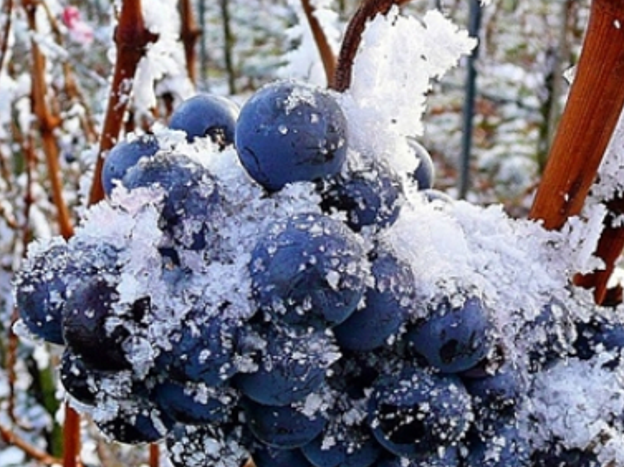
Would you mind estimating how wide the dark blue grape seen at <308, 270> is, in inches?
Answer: about 0.6 inches
